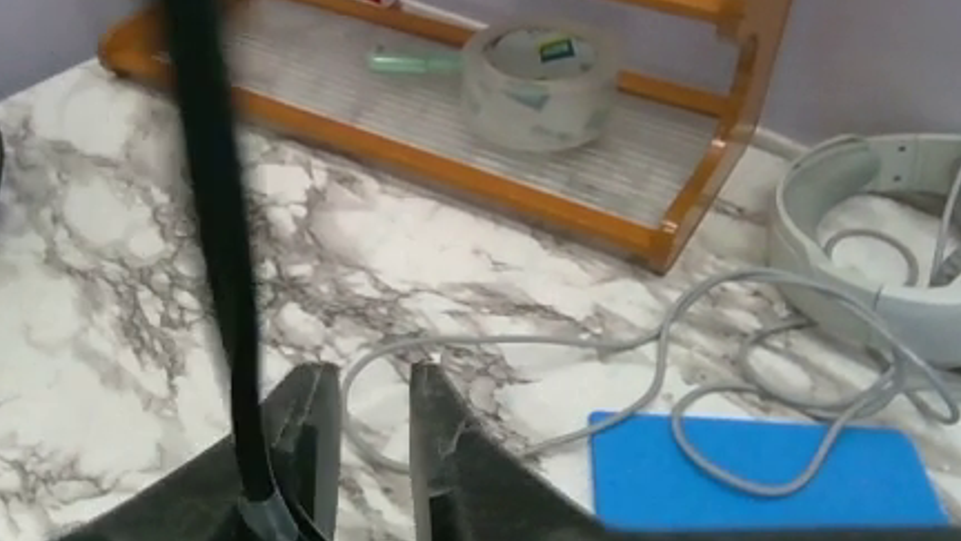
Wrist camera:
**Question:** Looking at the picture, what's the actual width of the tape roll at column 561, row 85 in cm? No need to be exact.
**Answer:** 10 centimetres

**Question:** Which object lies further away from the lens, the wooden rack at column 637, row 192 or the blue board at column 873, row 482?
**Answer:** the wooden rack

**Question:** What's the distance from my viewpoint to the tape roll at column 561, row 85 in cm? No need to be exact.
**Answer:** 59 centimetres

